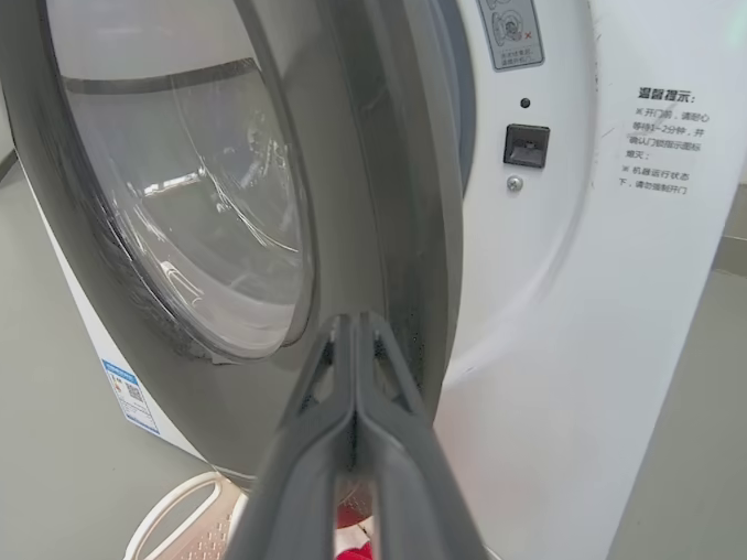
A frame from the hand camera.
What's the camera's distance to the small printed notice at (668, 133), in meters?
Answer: About 0.239 meters.
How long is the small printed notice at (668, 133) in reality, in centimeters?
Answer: About 4.8 centimeters.
